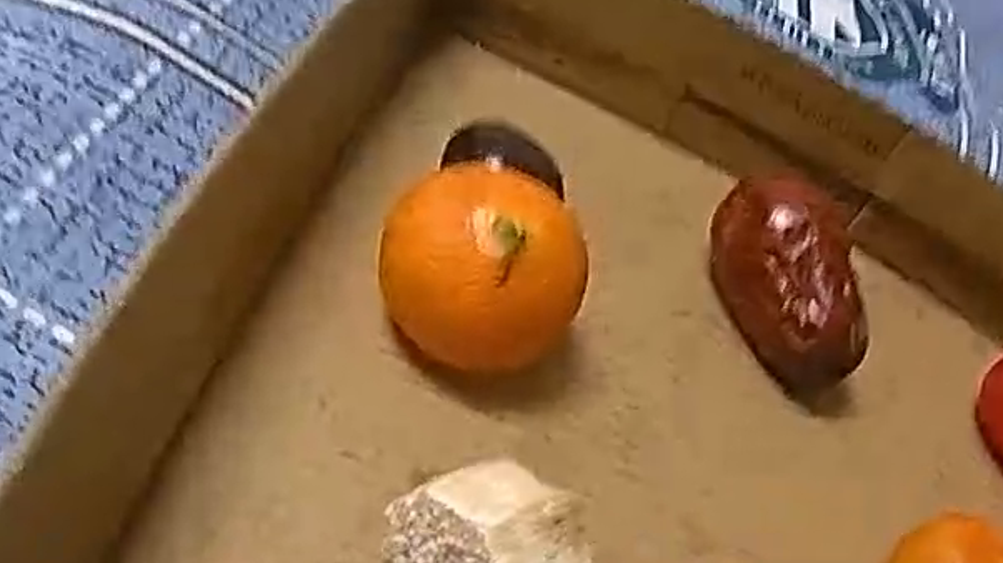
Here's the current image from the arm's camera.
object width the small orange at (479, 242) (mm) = 35
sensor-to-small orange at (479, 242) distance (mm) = 162
